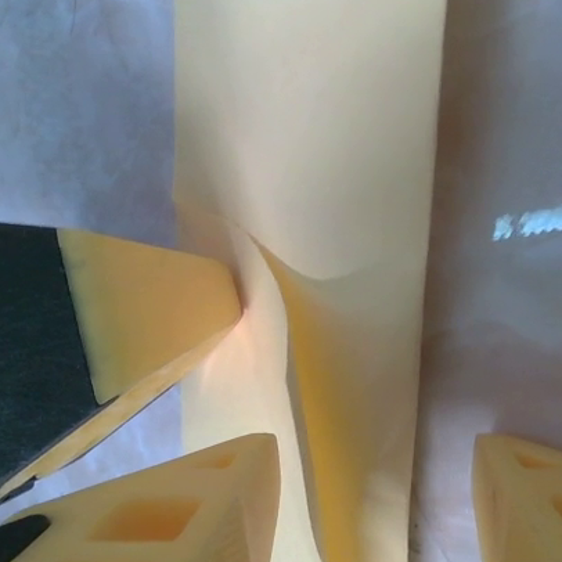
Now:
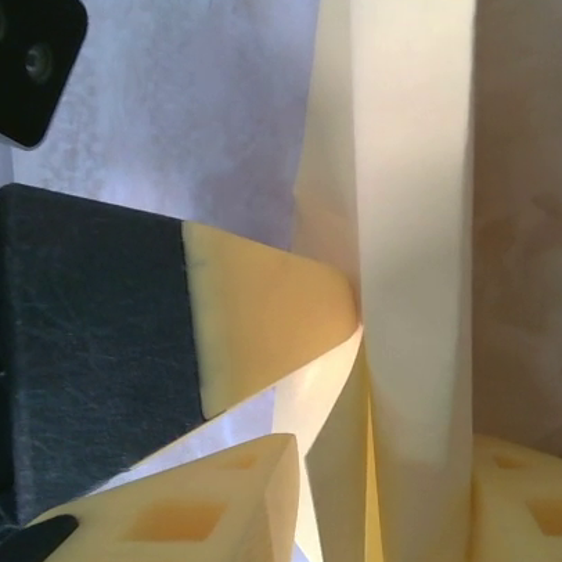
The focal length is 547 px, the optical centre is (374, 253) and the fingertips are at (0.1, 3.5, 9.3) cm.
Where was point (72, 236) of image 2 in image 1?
out of view
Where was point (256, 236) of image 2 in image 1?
[134, 237]
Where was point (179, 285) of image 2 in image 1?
[60, 288]
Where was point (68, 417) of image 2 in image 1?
out of view
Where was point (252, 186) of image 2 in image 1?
[133, 198]
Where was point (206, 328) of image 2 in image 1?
[90, 322]
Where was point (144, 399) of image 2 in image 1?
[36, 395]
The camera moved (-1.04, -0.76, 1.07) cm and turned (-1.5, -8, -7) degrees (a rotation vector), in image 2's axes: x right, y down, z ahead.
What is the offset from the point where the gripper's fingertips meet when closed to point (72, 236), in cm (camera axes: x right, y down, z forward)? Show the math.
In image 1: out of view, so can't triangulate
Estimated depth ≈ 8.0 cm
Right of the camera = (x - centre x) * depth / focal length = (72 - 374) * 8.0 / 547 = -4.4 cm
Down from the camera = (y - centre y) * depth / focal length = (236 - 253) * 8.0 / 547 = -0.2 cm
From the fingertips = (right, down, depth) - fingertips = (-4.4, -0.2, 8.0) - (0.1, 3.5, 9.3) = (-4.5, -3.7, -1.3) cm
Between the fingers? no
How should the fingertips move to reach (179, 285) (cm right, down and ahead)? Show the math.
In image 1: (60, 288)
Lens distortion: small
Corrected for the turn = (60, 288) rotated by (1.5, 8, 7) degrees = (154, 240)
Shift in y = 240 - 285 = -45 px
Pixels from centre = 240 - 253 = -13 px
Depth = (focal length * move down - pixels from centre * move ahead) / shift = (547 * (-0.76) - (-13) * 1.07) / (-45) = (-415.72 - (-13.91)) / (-45) = -401.81 / (-45) = 8.9 cm
Right of the camera = (x - centre x) * depth / focal length = (179 - 374) * 8.9 / 547 = -3.2 cm
Down from the camera = (y - centre y) * depth / focal length = (285 - 253) * 8.9 / 547 = 0.5 cm
From the fingertips = (right, down, depth) - fingertips = (-3.2, 0.5, 8.9) - (0.1, 3.5, 9.3) = (-3.3, -3.0, -0.4) cm
Between the fingers? no
